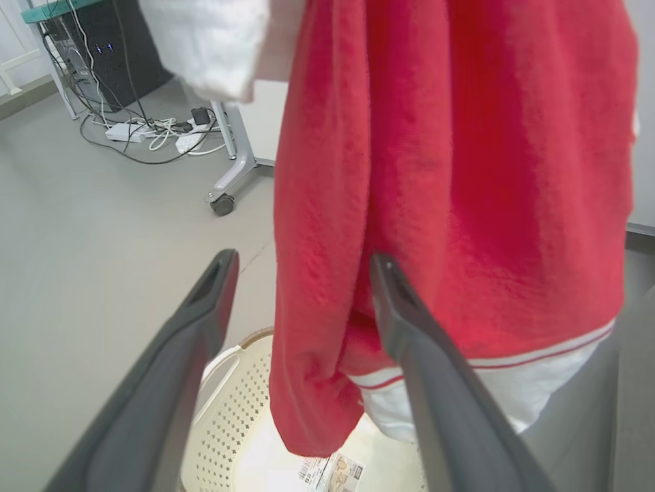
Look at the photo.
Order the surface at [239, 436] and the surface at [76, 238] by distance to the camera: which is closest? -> The surface at [239, 436].
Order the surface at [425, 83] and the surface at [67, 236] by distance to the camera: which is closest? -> The surface at [425, 83].
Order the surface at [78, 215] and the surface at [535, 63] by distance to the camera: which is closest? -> The surface at [535, 63].
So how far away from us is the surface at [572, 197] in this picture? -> Roughly 4.1 in.
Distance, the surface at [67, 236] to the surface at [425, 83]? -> Roughly 45.8 in.
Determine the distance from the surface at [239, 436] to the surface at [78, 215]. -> Roughly 36.5 in.
